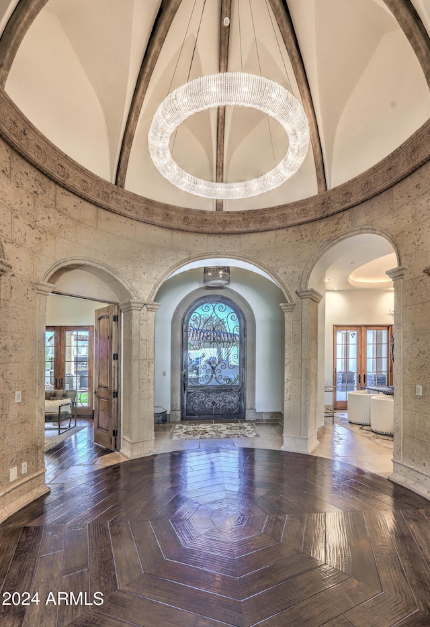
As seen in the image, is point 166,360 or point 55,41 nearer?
point 55,41

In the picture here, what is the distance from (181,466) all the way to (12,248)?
377cm

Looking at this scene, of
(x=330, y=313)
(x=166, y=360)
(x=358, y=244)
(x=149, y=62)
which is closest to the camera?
(x=149, y=62)

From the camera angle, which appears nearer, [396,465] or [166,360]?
[396,465]

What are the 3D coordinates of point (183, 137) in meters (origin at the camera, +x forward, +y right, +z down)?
(5.78, -0.57, -3.20)

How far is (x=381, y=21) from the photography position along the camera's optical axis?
399cm

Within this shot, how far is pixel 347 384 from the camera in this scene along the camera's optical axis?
9711 millimetres

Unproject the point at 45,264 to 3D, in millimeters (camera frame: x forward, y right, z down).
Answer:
(4129, -2198, -640)

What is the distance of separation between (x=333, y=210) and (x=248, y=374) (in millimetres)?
4314

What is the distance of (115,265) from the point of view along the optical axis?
203 inches

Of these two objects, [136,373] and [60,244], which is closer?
[60,244]

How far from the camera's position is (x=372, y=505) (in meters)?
3.66

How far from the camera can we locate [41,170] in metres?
4.03

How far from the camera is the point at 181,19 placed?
4.23 meters

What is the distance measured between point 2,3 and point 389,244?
605cm

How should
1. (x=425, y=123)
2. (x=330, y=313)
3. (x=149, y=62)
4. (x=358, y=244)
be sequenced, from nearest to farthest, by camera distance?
(x=425, y=123) → (x=149, y=62) → (x=358, y=244) → (x=330, y=313)

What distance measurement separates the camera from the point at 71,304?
8.39 meters

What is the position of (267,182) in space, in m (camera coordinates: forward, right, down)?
(4.29, 0.70, -1.76)

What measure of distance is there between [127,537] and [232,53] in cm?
628

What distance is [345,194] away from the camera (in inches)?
201

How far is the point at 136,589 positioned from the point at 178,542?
65cm

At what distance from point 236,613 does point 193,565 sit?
23.0 inches

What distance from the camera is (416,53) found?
368 centimetres
